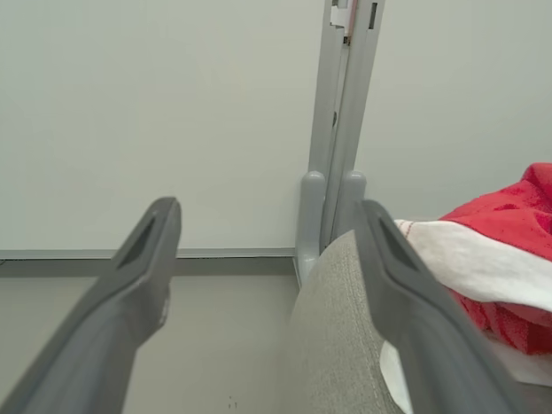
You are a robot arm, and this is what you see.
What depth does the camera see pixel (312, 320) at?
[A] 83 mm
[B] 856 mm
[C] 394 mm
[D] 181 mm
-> C
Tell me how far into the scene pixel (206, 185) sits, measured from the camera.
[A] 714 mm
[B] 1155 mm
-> A
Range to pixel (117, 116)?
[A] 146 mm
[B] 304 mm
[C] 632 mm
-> C
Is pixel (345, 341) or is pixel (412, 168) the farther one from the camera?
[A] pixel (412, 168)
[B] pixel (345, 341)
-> A
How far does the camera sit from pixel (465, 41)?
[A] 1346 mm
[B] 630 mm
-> B
